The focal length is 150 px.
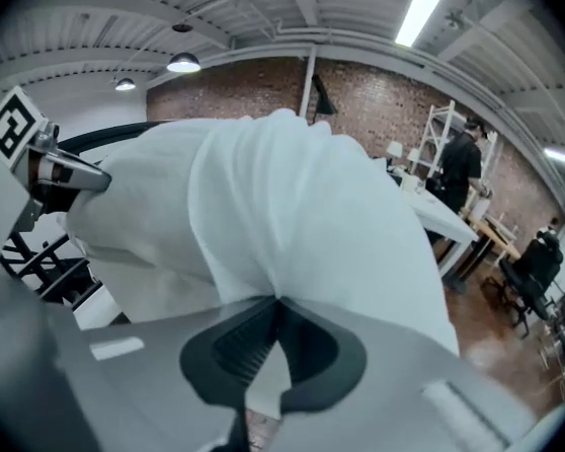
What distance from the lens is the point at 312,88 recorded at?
2101 mm

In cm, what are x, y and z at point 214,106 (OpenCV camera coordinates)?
(-157.0, -277.2, 281.2)

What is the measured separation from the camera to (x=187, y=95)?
2.824 meters

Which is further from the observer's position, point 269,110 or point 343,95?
point 269,110

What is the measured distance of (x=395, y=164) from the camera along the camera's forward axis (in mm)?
2219

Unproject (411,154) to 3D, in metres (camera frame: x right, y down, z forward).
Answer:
(1.802, -0.983, 1.645)

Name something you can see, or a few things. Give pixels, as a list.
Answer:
- gathered pillowcase (295, 204)

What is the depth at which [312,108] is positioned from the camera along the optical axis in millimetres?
2284

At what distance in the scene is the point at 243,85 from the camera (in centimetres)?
240.0

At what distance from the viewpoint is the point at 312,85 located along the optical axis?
2071 mm

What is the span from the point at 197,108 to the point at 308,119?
9.278 ft

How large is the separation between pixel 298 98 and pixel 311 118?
441 millimetres

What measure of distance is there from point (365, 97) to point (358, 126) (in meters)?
0.503

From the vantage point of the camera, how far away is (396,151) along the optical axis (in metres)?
1.583

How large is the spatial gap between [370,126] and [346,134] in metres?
0.424

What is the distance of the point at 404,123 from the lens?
1836 mm
